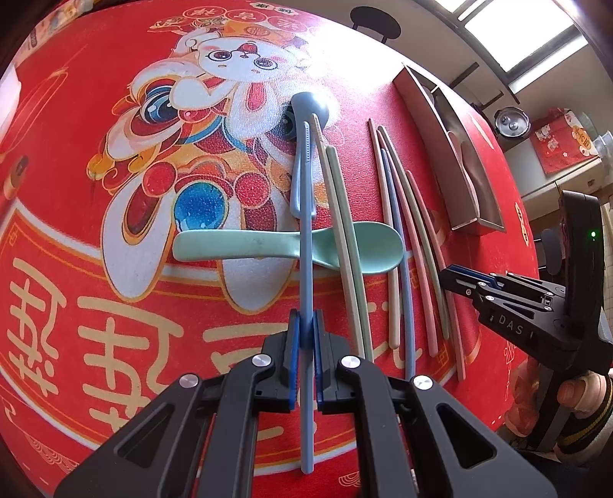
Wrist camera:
[request] Now find how far the spot at pixel (376, 103) is from the spot at pixel (112, 245). Answer in centimetres.
[reply] About 30.8 cm
[request] Please report the distance between the lens and the spot at pixel (376, 103). Answer in centimetres.
[reply] About 24.3 cm
[request] Depth of the spot at pixel (124, 190) from the viewer? Answer in centimetres.
[reply] About 11.7 cm
[request] Of the spot at pixel (125, 204) and the spot at pixel (399, 448), is the latter farther from the camera? Reply YES or NO.
[reply] NO
[request] What is the distance between the camera and the spot at pixel (112, 245)? Answer in centimetres.
[reply] About 10.8 cm
[request] What's the distance from my viewpoint to the spot at pixel (166, 269)? Answer in centimetres.
[reply] About 11.9 cm
[request] Measure the spot at pixel (166, 269) to the spot at pixel (125, 204), straight line. Answer in centimetres.
[reply] About 5.4 cm
[request] the depth at the spot at pixel (272, 205)? Answer in centimetres.
[reply] About 15.4 cm
